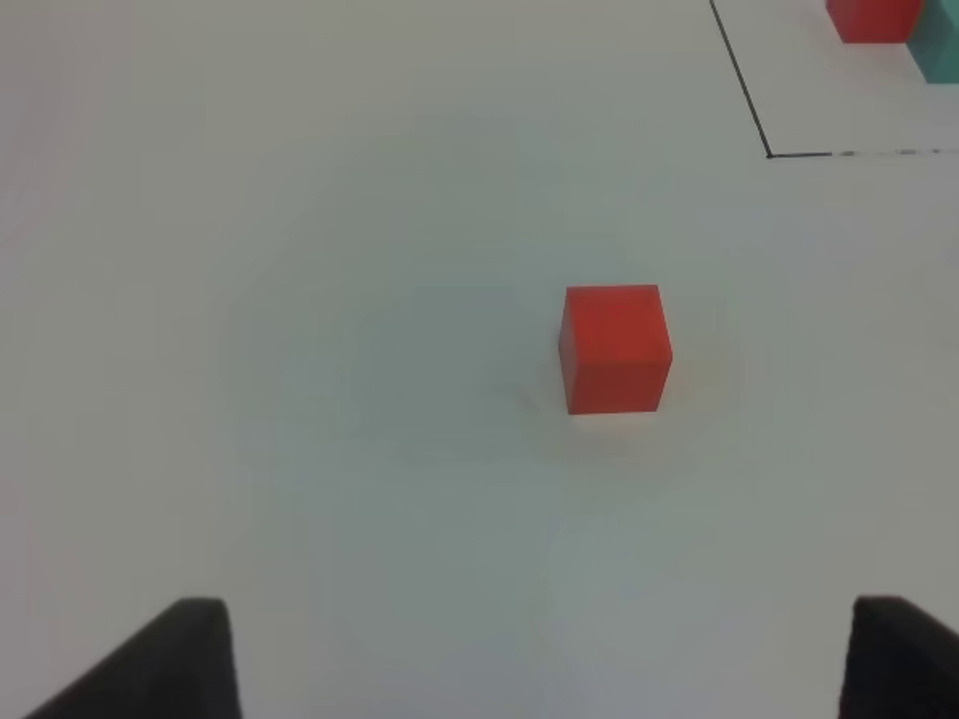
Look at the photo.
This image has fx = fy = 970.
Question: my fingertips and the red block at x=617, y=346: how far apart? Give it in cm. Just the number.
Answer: 27

